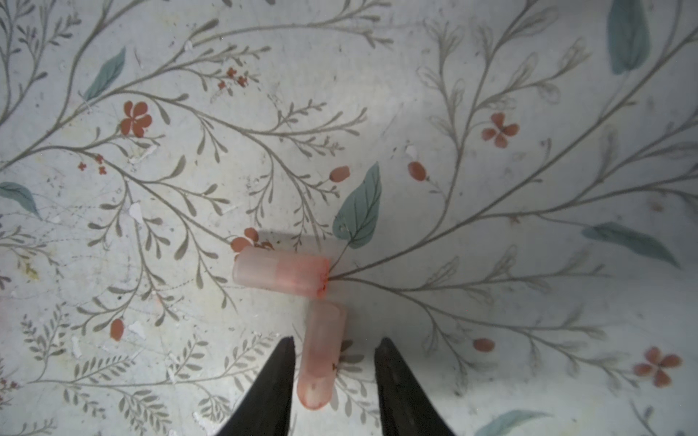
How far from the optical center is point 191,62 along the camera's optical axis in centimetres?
10.4

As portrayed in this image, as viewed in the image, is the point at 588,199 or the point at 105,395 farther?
the point at 105,395

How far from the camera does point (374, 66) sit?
0.10m

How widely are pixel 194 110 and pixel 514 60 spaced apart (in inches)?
5.05

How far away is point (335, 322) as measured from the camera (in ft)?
0.33

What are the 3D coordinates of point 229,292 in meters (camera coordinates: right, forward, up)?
(-0.048, 0.110, -0.034)

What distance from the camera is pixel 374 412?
4.20 inches

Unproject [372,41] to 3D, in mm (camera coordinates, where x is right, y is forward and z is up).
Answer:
(14, 95, 62)

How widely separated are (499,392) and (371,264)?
2.81 inches

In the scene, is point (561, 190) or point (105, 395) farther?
point (105, 395)

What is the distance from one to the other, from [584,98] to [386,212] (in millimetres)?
80

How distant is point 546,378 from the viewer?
0.10m

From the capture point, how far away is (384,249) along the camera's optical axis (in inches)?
3.97

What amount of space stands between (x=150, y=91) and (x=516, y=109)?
150 mm

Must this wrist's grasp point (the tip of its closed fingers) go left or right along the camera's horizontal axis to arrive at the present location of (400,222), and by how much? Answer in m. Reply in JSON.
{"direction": "right", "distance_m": 0.027}

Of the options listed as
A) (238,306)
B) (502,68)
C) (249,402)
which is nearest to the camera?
(249,402)

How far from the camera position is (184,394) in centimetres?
11.7

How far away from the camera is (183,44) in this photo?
104 millimetres

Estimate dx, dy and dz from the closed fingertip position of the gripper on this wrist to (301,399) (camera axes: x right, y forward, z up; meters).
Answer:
(-0.013, 0.007, -0.022)

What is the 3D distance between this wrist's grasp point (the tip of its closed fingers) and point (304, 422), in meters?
0.04

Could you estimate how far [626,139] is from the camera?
87 mm

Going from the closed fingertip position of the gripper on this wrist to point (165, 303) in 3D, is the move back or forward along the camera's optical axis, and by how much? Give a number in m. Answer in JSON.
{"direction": "forward", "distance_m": 0.020}

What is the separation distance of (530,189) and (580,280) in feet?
0.12

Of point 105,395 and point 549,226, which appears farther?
point 105,395

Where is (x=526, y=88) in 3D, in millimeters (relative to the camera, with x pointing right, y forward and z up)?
(70, 90, 43)

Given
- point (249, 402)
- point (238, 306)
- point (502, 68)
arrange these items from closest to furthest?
point (249, 402)
point (502, 68)
point (238, 306)

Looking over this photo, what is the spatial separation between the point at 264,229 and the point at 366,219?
4.4 cm
